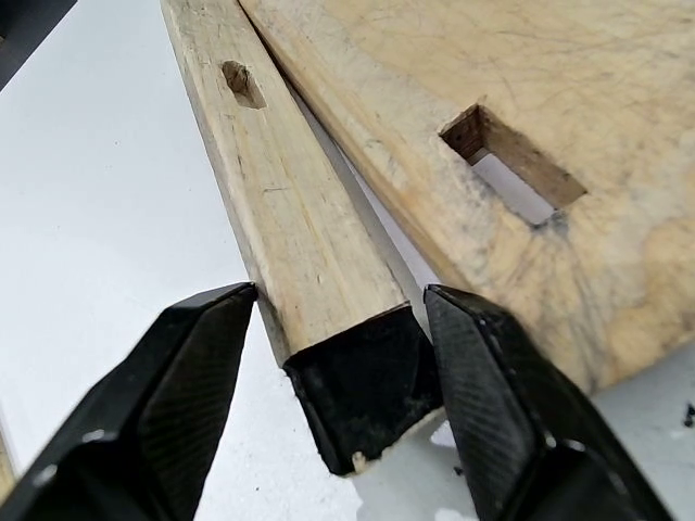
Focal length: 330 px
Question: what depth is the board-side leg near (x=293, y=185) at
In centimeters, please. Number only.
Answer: 10.8

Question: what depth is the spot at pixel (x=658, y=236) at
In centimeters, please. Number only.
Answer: 7.3

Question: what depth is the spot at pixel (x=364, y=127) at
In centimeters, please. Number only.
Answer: 11.7

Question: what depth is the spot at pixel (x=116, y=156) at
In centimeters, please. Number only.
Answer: 19.2

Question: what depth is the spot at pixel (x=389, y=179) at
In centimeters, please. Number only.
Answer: 10.6

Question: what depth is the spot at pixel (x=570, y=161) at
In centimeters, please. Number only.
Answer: 8.7

